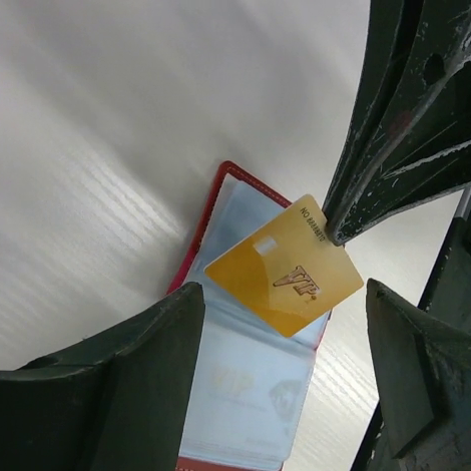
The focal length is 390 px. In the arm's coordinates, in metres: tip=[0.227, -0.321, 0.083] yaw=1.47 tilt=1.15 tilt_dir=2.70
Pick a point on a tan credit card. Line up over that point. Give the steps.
Tan credit card: at (288, 273)
Spot straight below the gripper: (242, 293)
Gap right in the picture ≈ 0.018 m
Gap up in the picture ≈ 0.009 m
Picture right, in the arm's axes = (cos(yaw), sin(yaw)) = (cos(1.47), sin(1.47)) = (0.101, 0.995)
Picture up, in the arm's axes = (-sin(yaw), cos(yaw)) = (-0.995, 0.101)
Move = gap right × picture right + gap up × picture up = 0.018 × (0.101, 0.995) + 0.009 × (-0.995, 0.101) = (-0.007, 0.019) m
Goal = tip + move = (0.227, -0.321) + (-0.007, 0.019) = (0.220, -0.302) m
Length of the move = √((-0.007)² + 0.019²) = 0.02025 m
Lined up before moving (within 0.02 m)? 0.02025 ≥ 0.02, so no
